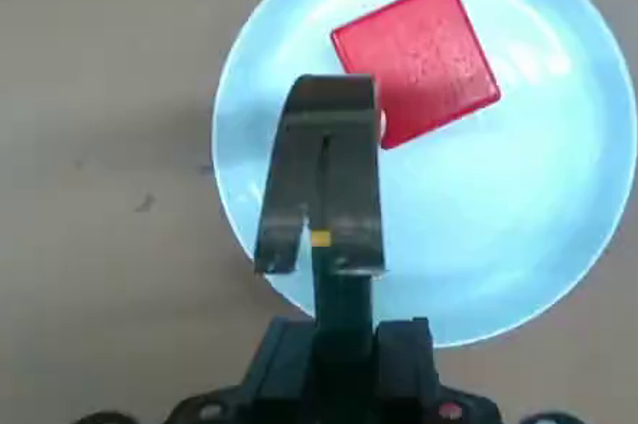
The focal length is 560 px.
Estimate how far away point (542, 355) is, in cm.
27.4
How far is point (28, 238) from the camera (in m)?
0.272
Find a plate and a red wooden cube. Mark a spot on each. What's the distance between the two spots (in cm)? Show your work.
Plate: pixel (526, 209), depth ~ 26.2 cm
Red wooden cube: pixel (419, 64), depth ~ 21.2 cm
Difference across the image ~ 7.9 cm
Depth difference = 26.2 - 21.2 = 5.0 cm
Distance = sqrt(difference across the image**2 + depth difference**2) = sqrt(7.9**2 + 5.0**2) = 9.3 cm
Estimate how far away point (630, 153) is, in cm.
24.8
